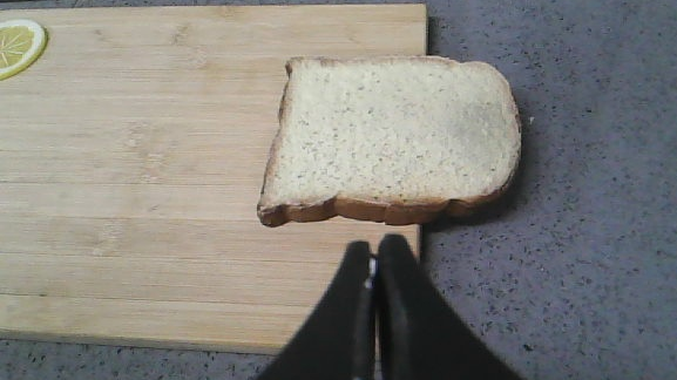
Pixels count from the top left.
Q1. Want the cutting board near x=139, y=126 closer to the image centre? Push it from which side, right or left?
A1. left

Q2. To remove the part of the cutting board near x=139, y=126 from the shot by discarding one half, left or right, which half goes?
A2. left

